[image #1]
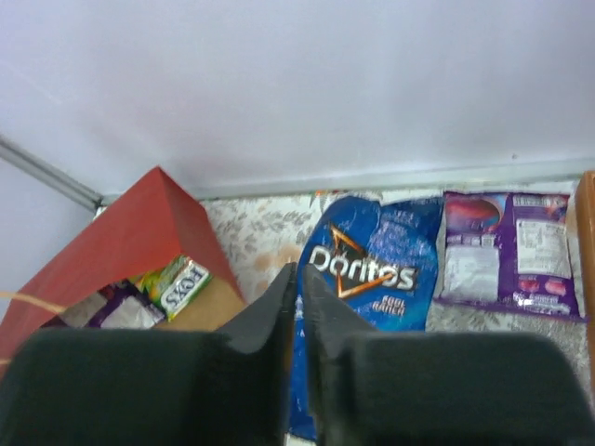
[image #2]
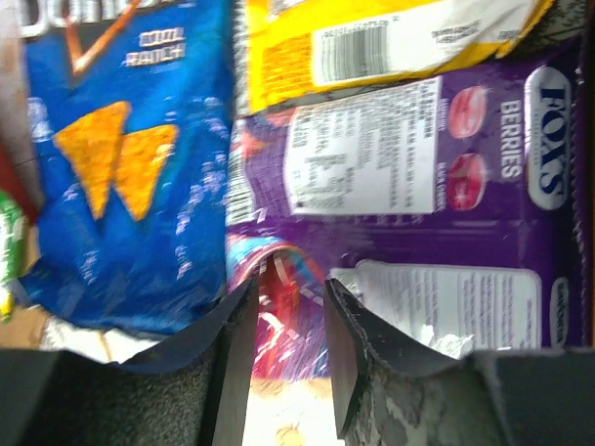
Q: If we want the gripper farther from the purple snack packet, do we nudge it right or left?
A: left
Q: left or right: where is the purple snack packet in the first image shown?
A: right
